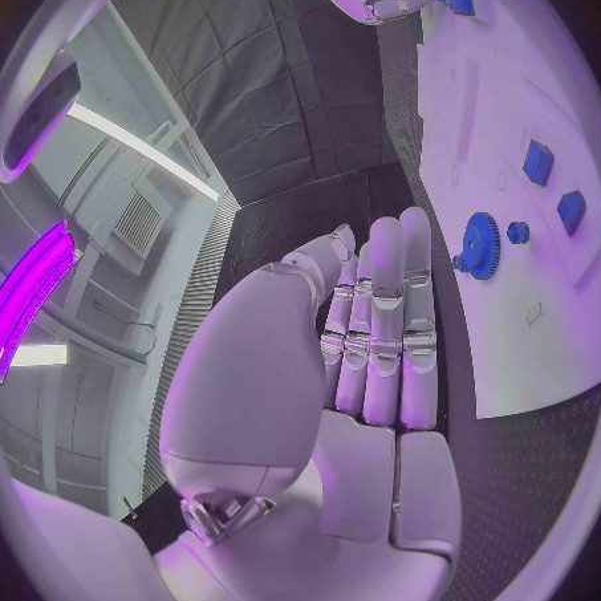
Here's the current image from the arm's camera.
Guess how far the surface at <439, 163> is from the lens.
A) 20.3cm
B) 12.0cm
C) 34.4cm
A
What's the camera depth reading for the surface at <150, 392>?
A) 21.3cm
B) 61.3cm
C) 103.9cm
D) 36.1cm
C
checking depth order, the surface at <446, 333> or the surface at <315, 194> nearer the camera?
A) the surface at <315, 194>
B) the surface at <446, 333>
B
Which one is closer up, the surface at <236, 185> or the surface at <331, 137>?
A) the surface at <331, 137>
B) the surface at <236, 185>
A
